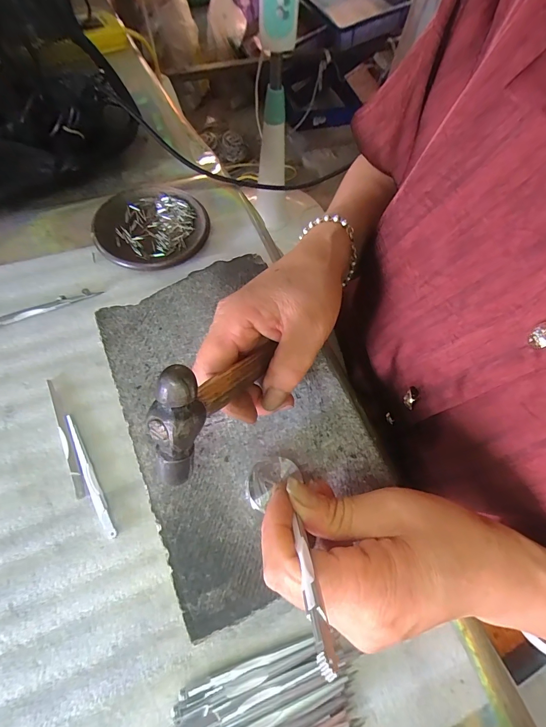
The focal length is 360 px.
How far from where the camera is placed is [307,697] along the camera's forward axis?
0.22m

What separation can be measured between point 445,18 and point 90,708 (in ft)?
1.51

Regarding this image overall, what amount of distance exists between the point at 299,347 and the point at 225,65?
144.4 centimetres

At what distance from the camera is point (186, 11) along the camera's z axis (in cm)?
134.7

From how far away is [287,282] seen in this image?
0.695 feet

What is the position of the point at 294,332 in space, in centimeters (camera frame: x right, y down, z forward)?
(1.2, -1.8, 20.8)

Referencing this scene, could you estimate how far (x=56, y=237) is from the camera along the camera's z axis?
37.8 centimetres

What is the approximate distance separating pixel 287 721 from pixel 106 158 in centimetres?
55.9

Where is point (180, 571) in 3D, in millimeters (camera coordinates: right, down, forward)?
(-53, 120, 207)

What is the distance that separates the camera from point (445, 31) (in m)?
0.21

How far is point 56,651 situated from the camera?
229 millimetres

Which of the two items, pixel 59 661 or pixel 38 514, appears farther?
pixel 38 514

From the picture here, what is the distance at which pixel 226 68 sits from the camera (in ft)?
4.14

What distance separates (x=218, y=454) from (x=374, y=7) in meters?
1.98

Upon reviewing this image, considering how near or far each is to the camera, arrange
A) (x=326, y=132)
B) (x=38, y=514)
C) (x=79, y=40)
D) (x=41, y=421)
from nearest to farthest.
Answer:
(x=38, y=514)
(x=41, y=421)
(x=79, y=40)
(x=326, y=132)

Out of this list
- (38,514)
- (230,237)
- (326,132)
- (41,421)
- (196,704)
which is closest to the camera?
(196,704)

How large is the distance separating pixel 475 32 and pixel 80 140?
0.41m

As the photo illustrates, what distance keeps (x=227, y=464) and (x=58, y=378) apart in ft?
0.58

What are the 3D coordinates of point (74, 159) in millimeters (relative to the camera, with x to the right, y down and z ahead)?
(-225, -232, 409)

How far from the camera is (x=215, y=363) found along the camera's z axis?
0.664 ft

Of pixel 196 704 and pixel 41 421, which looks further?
pixel 41 421

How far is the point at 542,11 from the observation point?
154mm

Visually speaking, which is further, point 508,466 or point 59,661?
point 59,661
